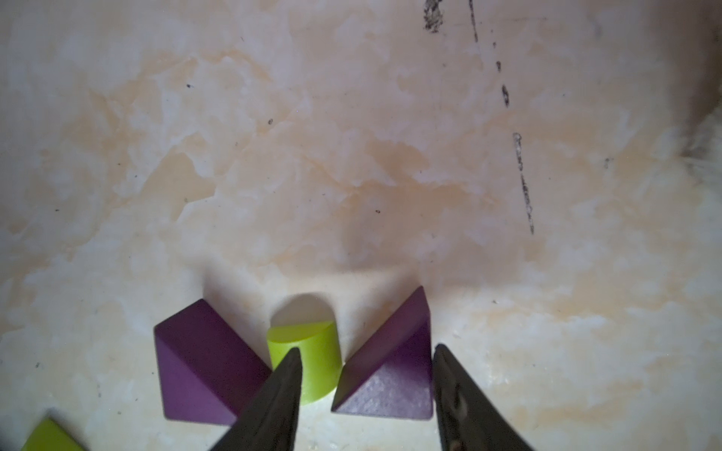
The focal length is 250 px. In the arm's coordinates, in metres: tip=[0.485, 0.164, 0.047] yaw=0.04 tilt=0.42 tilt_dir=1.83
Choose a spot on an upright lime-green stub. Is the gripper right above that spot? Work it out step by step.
Upright lime-green stub: at (309, 352)
Spot straight below the gripper: (368, 335)
Gap right in the image ~ -0.027 m
Gap up in the image ~ -0.005 m
Image right, in the arm's axes = (cos(yaw), sin(yaw)) = (cos(0.04), sin(0.04)) = (0.999, 0.040)
Image up, in the arm's axes = (-sin(yaw), cos(yaw)) = (-0.040, 0.999)
Move = gap right * image right + gap up * image up = -0.027 * (0.999, 0.040) + (-0.005) * (-0.040, 0.999) = (-0.027, -0.006) m
Target = tip + move = (0.485, 0.164) + (-0.027, -0.006) = (0.458, 0.158) m
Distance to move = sqrt((-0.027)**2 + (-0.006)**2) = 0.028 m
Lined up (within 0.02 m)? 0.028 >= 0.02, so no
